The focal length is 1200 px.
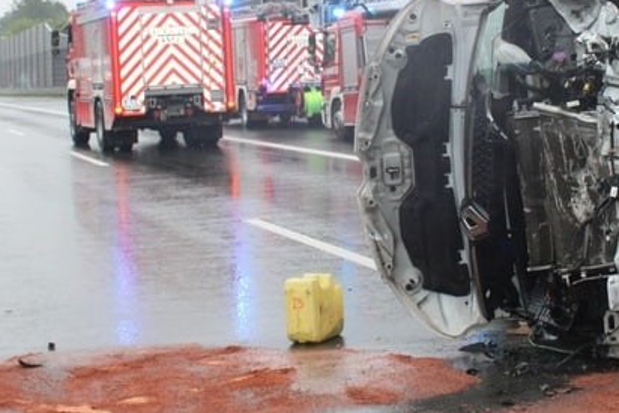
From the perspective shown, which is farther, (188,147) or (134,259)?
(188,147)

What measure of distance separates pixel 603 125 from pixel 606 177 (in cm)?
26

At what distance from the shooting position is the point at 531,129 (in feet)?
19.7

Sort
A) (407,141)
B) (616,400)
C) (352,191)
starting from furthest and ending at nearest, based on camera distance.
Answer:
(352,191) > (407,141) > (616,400)

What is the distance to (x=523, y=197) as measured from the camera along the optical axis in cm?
608

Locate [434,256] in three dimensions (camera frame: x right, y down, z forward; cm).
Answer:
(69, 27, 660)

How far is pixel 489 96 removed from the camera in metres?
6.27

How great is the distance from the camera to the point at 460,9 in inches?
253

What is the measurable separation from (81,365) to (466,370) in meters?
2.20

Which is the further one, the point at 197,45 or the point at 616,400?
the point at 197,45

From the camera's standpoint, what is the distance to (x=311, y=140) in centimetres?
2530

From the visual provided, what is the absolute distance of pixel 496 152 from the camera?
629cm

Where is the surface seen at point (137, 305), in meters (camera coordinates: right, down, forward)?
(-1.20, 0.69, 8.63)

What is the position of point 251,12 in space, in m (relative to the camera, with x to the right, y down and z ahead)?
(-1.57, -5.26, 32.48)

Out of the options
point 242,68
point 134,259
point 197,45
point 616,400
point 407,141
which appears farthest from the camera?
point 242,68

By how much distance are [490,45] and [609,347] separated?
1685 millimetres

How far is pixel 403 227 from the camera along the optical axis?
22.0ft

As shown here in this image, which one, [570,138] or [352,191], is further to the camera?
[352,191]

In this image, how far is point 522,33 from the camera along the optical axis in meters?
6.35

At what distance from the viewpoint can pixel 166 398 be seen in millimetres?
6135

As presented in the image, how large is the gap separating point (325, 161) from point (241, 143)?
20.1ft

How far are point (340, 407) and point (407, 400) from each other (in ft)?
1.10

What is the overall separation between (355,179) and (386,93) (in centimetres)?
961
